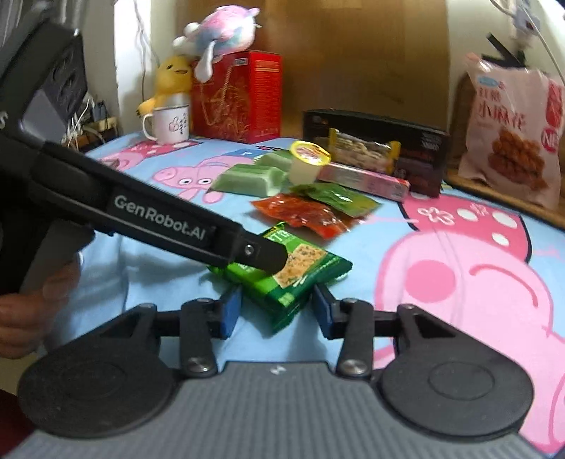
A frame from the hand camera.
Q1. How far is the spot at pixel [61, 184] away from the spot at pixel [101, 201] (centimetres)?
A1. approx. 1.6 cm

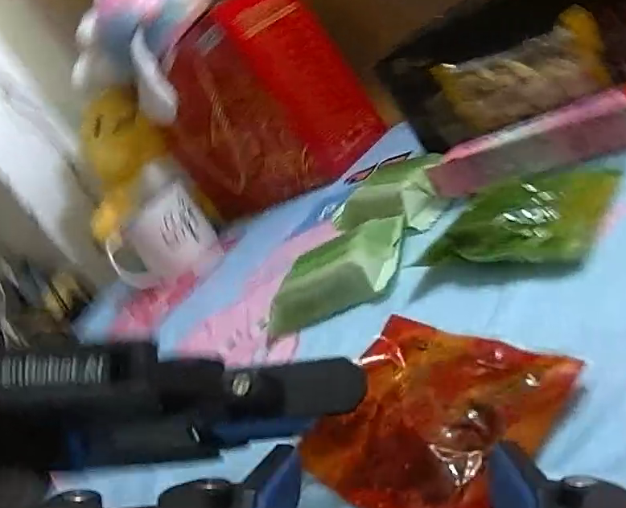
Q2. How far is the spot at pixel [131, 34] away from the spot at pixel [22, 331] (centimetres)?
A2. approx. 56.0 cm

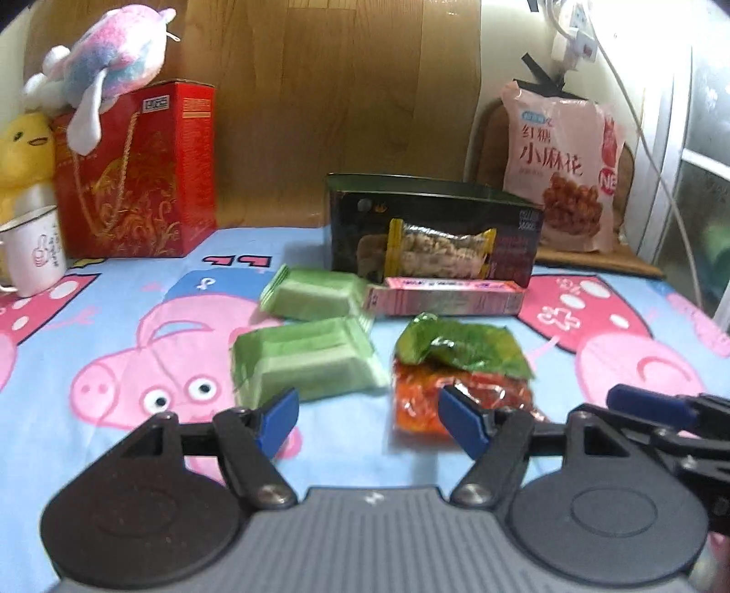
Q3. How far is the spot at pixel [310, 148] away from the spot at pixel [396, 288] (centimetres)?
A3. approx. 28.2 cm

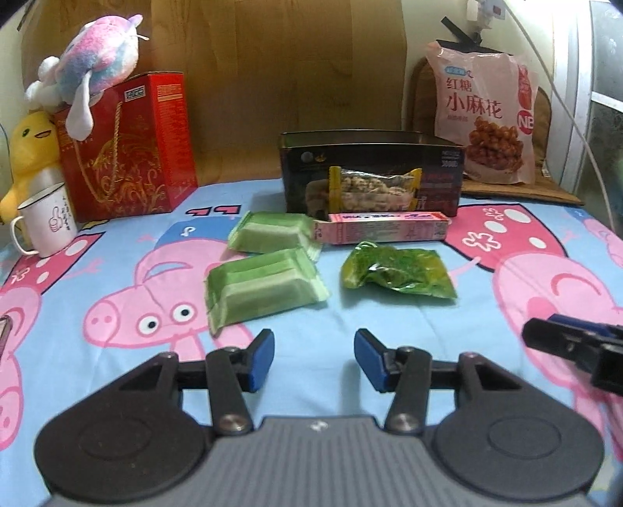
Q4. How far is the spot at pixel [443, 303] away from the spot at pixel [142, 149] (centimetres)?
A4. approx. 38.3 cm

